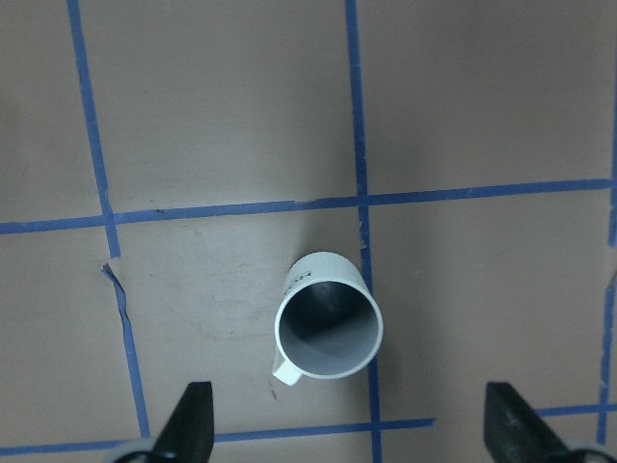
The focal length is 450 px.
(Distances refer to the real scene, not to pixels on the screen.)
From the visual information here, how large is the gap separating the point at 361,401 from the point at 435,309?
4.87 inches

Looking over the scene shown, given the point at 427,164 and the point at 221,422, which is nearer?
the point at 427,164

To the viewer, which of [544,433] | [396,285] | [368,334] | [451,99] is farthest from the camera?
[396,285]

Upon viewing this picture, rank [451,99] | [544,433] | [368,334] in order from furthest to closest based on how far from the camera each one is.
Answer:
[451,99], [368,334], [544,433]

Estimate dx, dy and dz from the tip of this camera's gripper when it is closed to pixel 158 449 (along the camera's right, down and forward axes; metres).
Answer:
(-0.050, -0.004, -0.051)

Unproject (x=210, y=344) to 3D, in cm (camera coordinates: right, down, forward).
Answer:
(-10.1, 11.2, 44.8)

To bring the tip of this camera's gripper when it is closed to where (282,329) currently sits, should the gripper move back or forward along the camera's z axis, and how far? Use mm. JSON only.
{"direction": "forward", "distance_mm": 201}

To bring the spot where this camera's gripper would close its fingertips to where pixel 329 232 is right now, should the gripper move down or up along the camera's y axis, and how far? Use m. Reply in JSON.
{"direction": "up", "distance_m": 0.058}

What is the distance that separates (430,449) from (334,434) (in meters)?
0.104

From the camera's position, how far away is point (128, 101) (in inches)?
15.70

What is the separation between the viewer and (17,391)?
0.454m

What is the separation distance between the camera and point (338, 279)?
0.337m

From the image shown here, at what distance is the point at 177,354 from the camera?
449 millimetres

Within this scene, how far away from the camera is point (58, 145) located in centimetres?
40.5

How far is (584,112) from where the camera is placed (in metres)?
0.407

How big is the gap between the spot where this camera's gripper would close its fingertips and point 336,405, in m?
0.327

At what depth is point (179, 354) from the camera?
449mm

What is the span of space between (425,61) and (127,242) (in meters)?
0.321

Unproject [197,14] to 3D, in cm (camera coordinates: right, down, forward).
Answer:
(-9.8, -18.8, 38.5)

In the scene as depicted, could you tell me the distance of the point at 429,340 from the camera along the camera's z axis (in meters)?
0.450

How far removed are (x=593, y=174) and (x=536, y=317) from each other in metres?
0.148

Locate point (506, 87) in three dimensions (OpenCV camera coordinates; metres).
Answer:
(0.176, -0.131, 0.402)

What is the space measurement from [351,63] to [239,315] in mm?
260

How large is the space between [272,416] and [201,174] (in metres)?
0.258

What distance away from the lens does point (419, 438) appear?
1.550 feet

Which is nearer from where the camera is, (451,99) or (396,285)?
(451,99)
